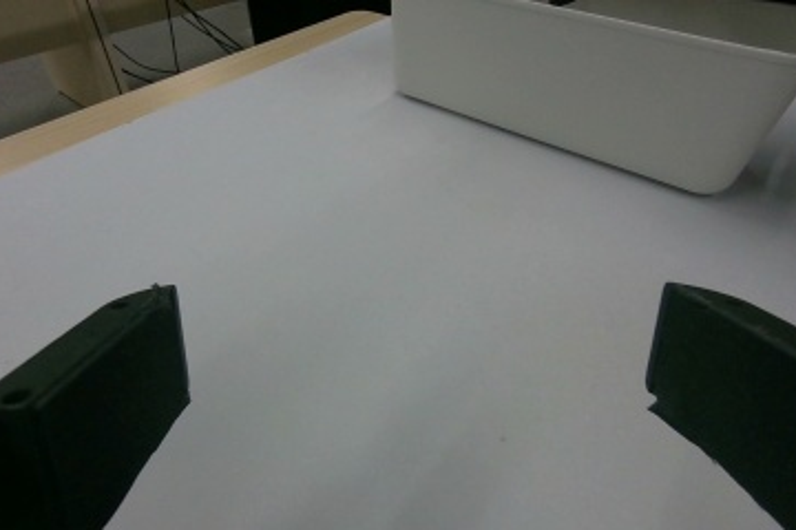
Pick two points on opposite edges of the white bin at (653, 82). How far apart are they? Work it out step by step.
Real span: about 24.2 cm
Edges: (419, 97), (792, 97)
Span in pixels = 792 - 419 = 373 px
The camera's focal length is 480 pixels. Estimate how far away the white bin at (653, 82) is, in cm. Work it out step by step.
Distance = focal length * real span / span in pixels = 480 * 24.2 / 373 = 31.1 cm
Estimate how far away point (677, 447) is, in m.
0.20
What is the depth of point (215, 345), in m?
0.23
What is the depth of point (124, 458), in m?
0.07
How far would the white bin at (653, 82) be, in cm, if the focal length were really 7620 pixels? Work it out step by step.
Distance = focal length * real span / span in pixels = 7620 * 24.2 / 373 = 494.4 cm
